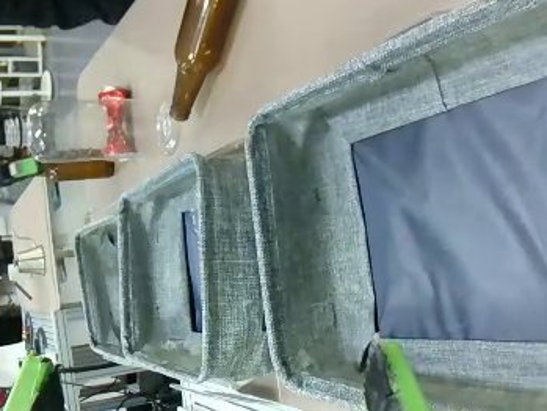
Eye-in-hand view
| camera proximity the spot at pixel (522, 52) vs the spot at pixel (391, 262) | The spot at pixel (522, 52). |
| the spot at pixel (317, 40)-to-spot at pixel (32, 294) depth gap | 1.978 m. |
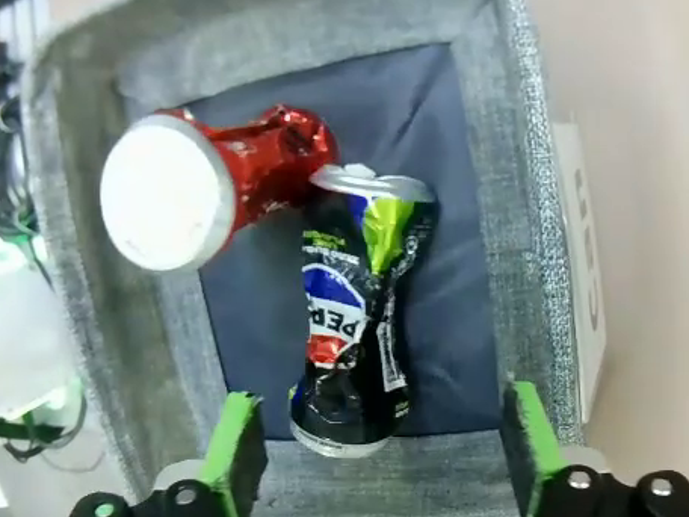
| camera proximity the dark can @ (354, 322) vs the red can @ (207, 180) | The red can. |
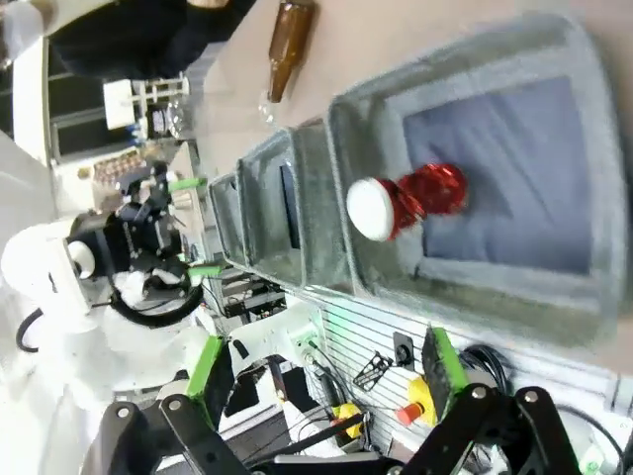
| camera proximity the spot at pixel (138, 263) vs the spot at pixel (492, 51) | The spot at pixel (492, 51). |
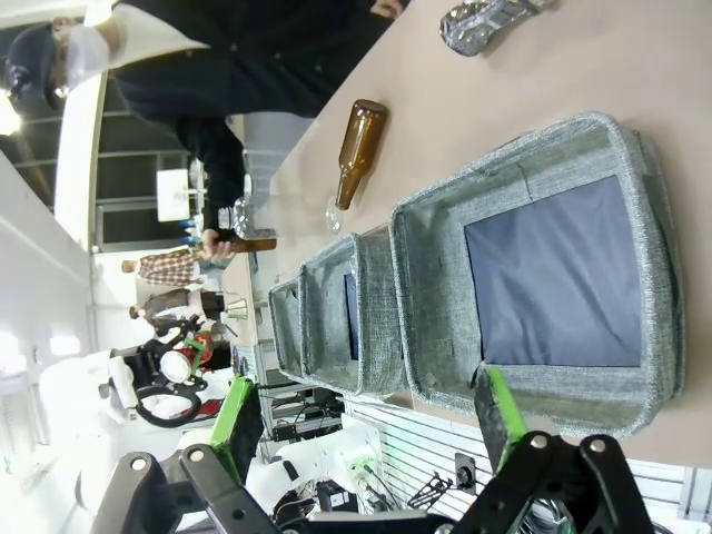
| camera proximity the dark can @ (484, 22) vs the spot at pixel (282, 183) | The dark can @ (484, 22). |
